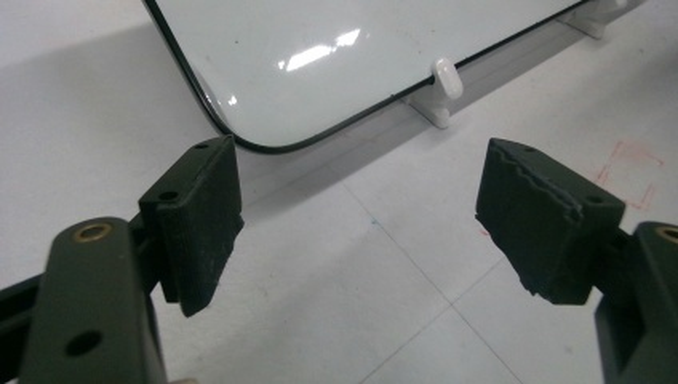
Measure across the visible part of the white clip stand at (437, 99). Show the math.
True span ≈ 3.0 cm
Endpoints: (425, 115), (457, 73)
Span in pixels = √((457 - 425)² + (115 - 73)²) = 53 px
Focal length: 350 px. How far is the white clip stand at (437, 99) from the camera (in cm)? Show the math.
Distance from the camera = focal length · true span / span in pixels = 350 · 3.0 / 53 = 19.8 cm
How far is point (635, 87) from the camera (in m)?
0.23
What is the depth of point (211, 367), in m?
0.13
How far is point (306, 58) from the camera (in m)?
0.15
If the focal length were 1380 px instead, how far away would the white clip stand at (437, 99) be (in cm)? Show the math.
Distance from the camera = focal length · true span / span in pixels = 1380 · 3.0 / 53 = 78.1 cm
